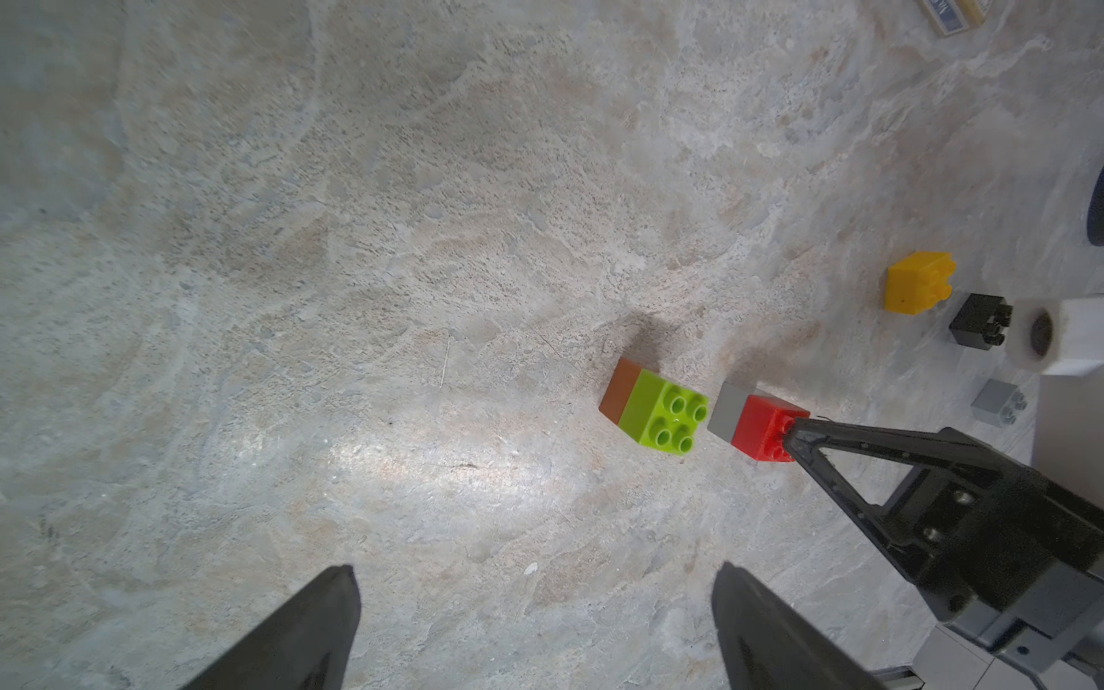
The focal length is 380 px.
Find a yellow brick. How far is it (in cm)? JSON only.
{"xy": [917, 288], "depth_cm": 25.9}
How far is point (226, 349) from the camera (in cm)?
14.2
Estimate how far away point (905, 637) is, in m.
0.515
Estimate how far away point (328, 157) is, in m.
0.136
